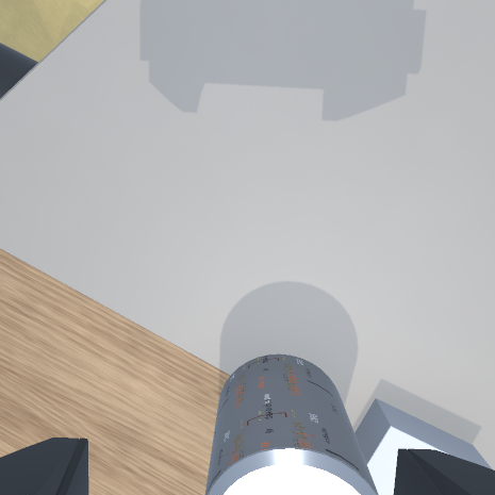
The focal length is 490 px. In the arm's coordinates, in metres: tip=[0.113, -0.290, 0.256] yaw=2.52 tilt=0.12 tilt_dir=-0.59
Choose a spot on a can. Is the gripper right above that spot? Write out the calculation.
Can: at (285, 443)
Going straight down, the gripper lands at: (248, 272)
Gap right in the image ≈ 0.017 m
Gap up in the image ≈ -0.048 m
Image right, in the arm's axes = (cos(yaw), sin(yaw)) = (cos(2.52), sin(2.52)) = (-0.813, 0.582)
Image up, in the arm's axes = (-sin(yaw), cos(yaw)) = (-0.582, -0.813)
Move = gap right · image right + gap up · image up = 0.017 · (-0.813, 0.582) + (-0.048) · (-0.582, -0.813) = (0.014, 0.049) m
Target = tip + move = (0.113, -0.290) + (0.014, 0.049) = (0.127, -0.241) m
Distance to move = √(0.014² + 0.049²) = 0.051 m
Lined up (within 0.02 m)? 0.051 ≥ 0.02, so no
